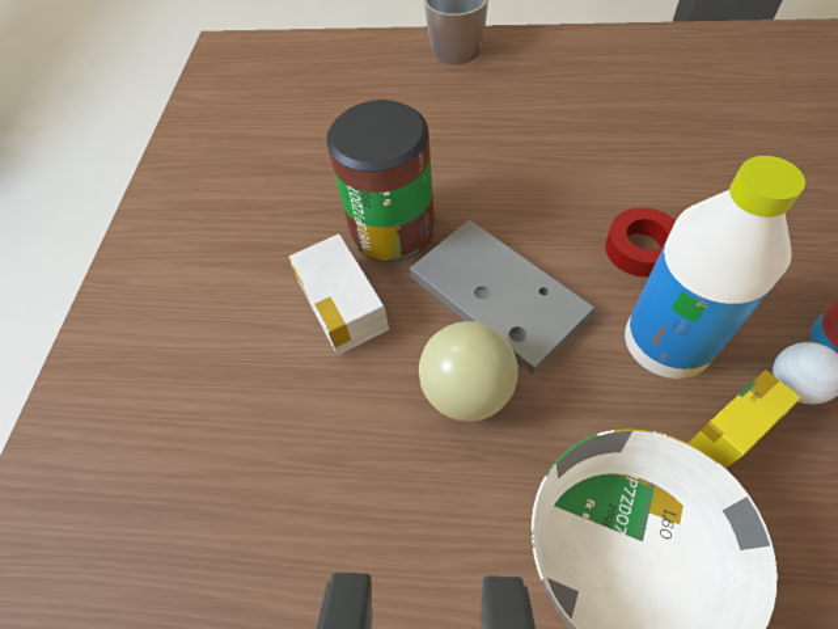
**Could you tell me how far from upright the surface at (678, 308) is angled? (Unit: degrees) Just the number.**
0

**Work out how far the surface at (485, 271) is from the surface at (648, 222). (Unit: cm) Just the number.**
14

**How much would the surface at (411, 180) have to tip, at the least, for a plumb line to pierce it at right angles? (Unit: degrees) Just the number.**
90

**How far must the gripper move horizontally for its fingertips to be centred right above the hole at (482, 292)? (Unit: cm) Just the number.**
24

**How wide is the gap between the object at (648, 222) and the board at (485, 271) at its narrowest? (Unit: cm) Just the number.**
5

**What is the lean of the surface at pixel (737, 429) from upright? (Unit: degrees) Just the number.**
90

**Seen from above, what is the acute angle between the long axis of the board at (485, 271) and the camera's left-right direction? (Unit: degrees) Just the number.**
46

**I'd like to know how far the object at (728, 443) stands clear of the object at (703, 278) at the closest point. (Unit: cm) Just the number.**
3

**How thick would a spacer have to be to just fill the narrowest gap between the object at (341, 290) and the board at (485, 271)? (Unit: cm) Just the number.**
4

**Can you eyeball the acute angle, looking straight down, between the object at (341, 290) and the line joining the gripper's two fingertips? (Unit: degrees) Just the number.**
60

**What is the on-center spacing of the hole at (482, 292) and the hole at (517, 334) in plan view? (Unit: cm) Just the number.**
4

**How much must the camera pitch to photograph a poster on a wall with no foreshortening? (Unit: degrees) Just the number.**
58

